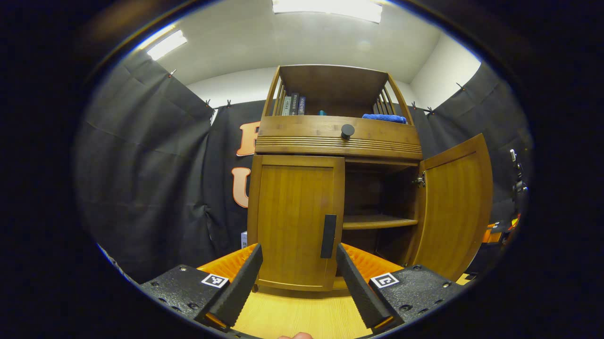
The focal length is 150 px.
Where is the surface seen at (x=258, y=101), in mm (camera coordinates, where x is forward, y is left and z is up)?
(1106, 353, 671)

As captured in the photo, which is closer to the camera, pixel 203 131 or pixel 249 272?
pixel 249 272

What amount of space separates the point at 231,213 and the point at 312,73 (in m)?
1.139

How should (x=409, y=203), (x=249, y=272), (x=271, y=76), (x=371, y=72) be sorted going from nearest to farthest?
(x=249, y=272), (x=409, y=203), (x=371, y=72), (x=271, y=76)

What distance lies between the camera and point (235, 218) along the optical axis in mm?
958

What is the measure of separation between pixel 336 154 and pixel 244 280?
1.332ft

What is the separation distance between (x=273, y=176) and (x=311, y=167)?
11.1 cm

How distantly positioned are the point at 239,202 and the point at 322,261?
75.6 centimetres

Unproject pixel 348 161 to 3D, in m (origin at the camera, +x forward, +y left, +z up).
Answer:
(0.423, -0.140, 0.036)

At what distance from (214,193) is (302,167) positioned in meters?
0.885

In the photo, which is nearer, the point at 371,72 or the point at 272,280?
the point at 272,280

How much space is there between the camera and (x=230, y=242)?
3.147 feet

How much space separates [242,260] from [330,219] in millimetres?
289

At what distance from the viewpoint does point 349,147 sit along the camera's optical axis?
41.7cm

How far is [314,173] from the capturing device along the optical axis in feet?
1.356

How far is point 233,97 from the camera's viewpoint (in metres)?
1.576

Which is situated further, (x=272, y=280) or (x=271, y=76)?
(x=271, y=76)

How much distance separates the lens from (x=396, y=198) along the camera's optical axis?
0.548 meters

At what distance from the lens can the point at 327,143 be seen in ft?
1.402

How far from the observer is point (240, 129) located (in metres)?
1.057

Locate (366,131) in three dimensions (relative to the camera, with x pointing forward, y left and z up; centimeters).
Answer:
(42.5, -20.5, 14.5)

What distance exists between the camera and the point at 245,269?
0.088m

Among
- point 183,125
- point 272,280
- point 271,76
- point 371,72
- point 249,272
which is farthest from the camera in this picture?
point 271,76
